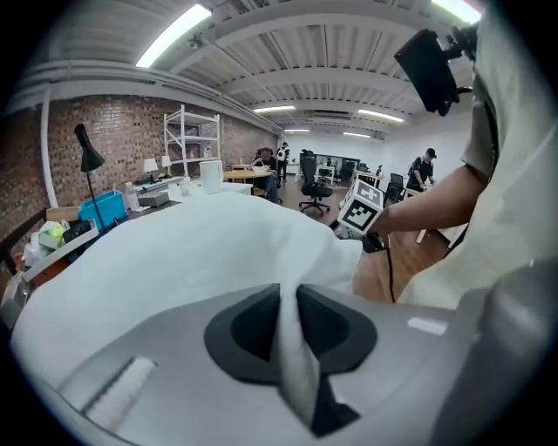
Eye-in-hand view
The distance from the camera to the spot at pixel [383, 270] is 4.5 ft.
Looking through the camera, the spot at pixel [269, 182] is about 7.7 ft away.
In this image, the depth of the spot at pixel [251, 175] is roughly 6.0 ft.
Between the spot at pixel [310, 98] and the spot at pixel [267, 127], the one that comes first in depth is the spot at pixel [310, 98].
